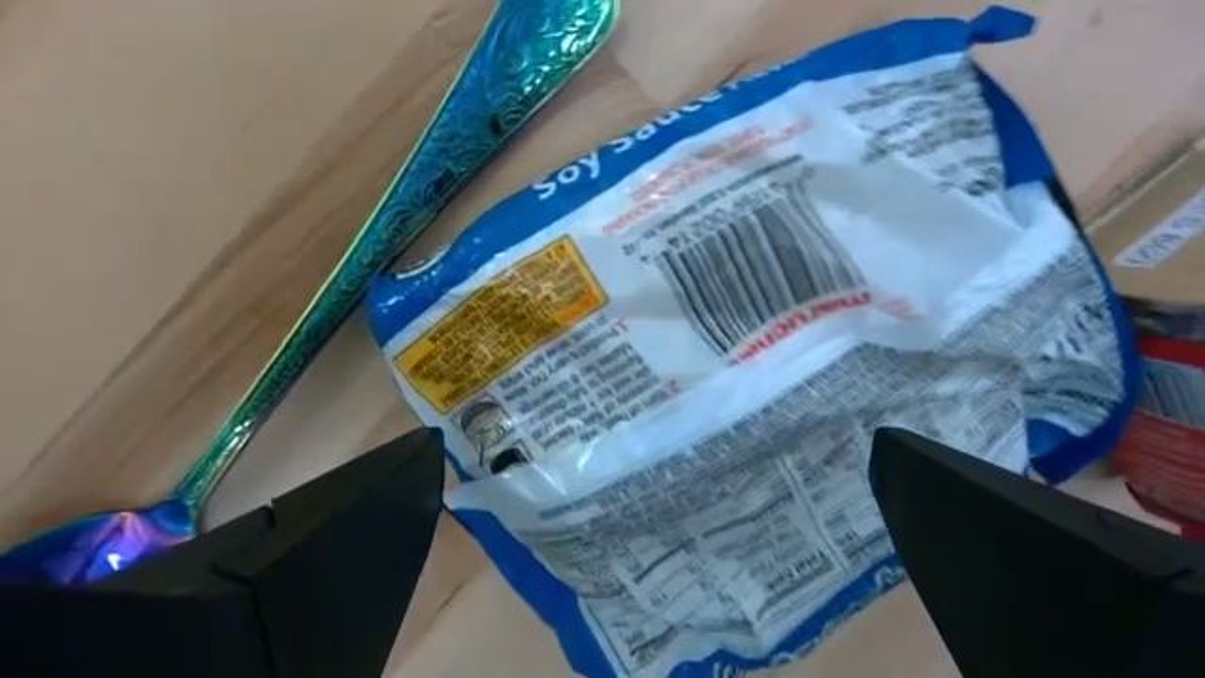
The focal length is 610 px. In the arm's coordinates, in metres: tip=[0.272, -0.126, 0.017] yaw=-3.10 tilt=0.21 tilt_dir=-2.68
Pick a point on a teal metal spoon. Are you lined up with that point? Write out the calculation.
Teal metal spoon: pixel (433, 189)
Spot straight below the gripper: (664, 451)
Error right in the image ≈ -0.038 m
Error up in the image ≈ 0.046 m
Image right, in the arm's axes = (cos(yaw), sin(yaw)) = (cos(-3.10), sin(-3.10)) = (-0.999, -0.042)
Image up, in the arm's axes = (-sin(yaw), cos(yaw)) = (0.042, -0.999)
Move = error right × image right + error up × image up = -0.038 × (-0.999, -0.042) + 0.046 × (0.042, -0.999) = (0.040, -0.044) m
Target = tip + move = (0.272, -0.126) + (0.040, -0.044) = (0.312, -0.170) m
Distance to move = √(0.040² + (-0.044)²) = 0.059 m
Lined up (within 0.02 m)? 0.059 ≥ 0.02, so no
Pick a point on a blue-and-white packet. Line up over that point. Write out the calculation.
Blue-and-white packet: pixel (755, 322)
Spot straight below the gripper: (664, 451)
Error right in the image ≈ 0.015 m
Error up in the image ≈ 0.023 m
Image right, in the arm's axes = (cos(yaw), sin(yaw)) = (cos(-3.10), sin(-3.10)) = (-0.999, -0.042)
Image up, in the arm's axes = (-sin(yaw), cos(yaw)) = (0.042, -0.999)
Move = error right × image right + error up × image up = 0.015 × (-0.999, -0.042) + 0.023 × (0.042, -0.999) = (-0.014, -0.024) m
Target = tip + move = (0.272, -0.126) + (-0.014, -0.024) = (0.258, -0.150) m
Distance to move = √((-0.014)² + (-0.024)²) = 0.028 m
Lined up before the move (within 0.02 m)? 0.028 ≥ 0.02, so no
